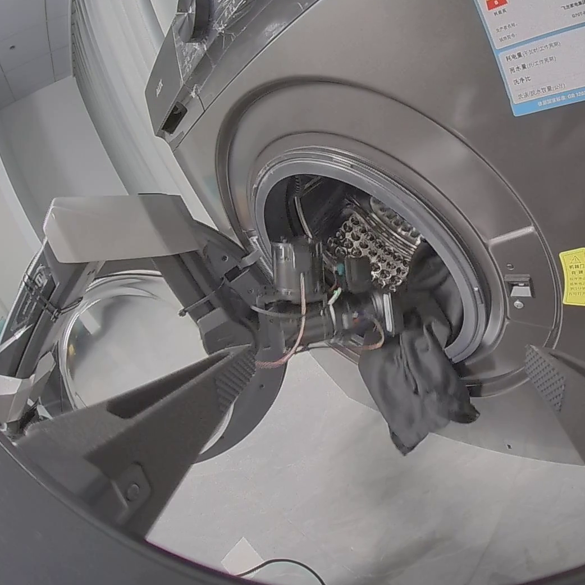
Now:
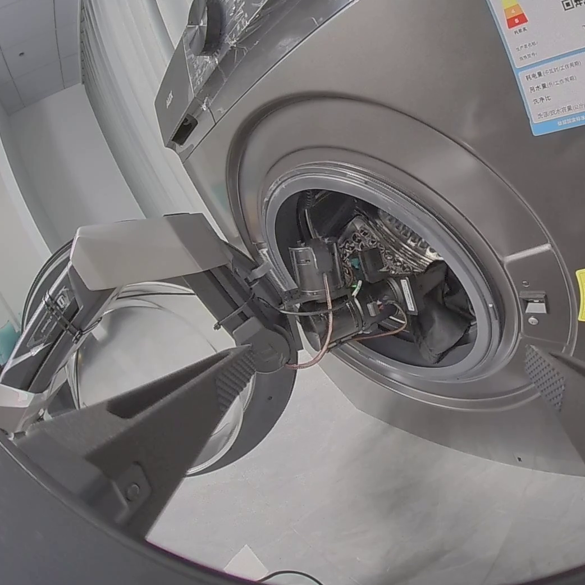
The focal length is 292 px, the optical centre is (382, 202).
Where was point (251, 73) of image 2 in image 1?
[239, 59]
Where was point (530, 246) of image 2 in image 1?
[514, 228]
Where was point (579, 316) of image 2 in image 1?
[564, 299]
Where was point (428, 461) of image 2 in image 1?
[419, 448]
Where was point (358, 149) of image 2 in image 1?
[344, 133]
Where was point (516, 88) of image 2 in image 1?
[496, 70]
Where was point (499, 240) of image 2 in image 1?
[485, 225]
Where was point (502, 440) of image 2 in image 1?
[492, 427]
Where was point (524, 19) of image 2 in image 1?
[503, 1]
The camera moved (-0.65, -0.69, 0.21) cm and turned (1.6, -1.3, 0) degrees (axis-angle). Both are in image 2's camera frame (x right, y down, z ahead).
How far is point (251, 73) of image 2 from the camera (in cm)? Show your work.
Match in image 1: (239, 59)
Lens distortion: too large to triangulate
Estimated depth: about 23.5 cm
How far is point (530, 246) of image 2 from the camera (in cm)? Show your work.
Match in image 1: (514, 228)
Lens distortion: too large to triangulate
Estimated depth: about 18.9 cm
